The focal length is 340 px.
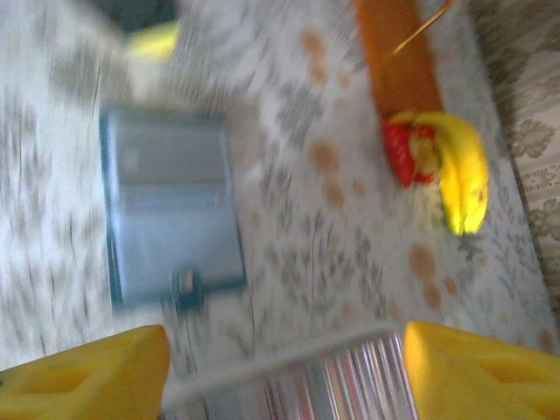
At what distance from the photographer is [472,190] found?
40.5 centimetres

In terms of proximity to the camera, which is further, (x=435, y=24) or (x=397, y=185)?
(x=435, y=24)

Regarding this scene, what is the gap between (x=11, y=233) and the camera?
8.78 inches

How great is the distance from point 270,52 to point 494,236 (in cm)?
40.4

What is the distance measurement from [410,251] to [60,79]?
382 millimetres

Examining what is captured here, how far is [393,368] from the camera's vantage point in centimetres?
27.9

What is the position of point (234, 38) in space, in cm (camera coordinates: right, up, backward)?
(-5.0, 17.7, -35.0)

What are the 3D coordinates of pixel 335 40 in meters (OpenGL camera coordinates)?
(0.066, 0.212, -0.426)

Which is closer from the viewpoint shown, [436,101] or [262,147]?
[262,147]

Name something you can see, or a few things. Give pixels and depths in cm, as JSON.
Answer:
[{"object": "cards", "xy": [350, 384], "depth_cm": 25.5}]

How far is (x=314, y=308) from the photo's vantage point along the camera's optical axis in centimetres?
32.1

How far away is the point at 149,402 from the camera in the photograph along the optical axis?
0.268 feet

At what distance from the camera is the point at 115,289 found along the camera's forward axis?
0.240 meters

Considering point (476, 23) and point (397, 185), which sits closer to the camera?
point (397, 185)

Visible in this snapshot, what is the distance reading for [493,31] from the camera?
62.2 centimetres

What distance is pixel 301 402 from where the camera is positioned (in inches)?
9.19

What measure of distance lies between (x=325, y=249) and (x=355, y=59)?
257 millimetres

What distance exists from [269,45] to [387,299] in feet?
0.995
